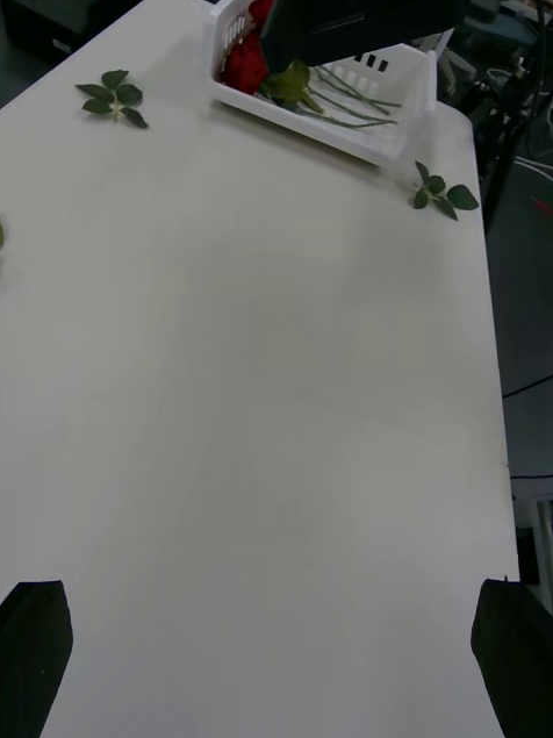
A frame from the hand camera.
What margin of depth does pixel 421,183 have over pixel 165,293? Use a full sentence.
How much farther pixel 421,183 is than pixel 165,293 from the camera: 293 mm.
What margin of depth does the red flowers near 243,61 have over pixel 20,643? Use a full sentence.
How much farther the red flowers near 243,61 is than pixel 20,643 from the camera: 642 mm.
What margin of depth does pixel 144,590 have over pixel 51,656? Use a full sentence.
How much farther pixel 144,590 is than pixel 51,656 from the camera: 248 mm.
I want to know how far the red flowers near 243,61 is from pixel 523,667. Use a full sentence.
distance from the red flowers near 243,61 to pixel 523,667 is roughly 852 mm
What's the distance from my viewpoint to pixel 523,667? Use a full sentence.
From where the picture was taken, pixel 523,667 is about 87 mm away.
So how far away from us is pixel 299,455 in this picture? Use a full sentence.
From the lens, pixel 299,455 is about 441 mm away.
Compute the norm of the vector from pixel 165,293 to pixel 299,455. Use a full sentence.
Pixel 165,293 and pixel 299,455 are 229 mm apart.
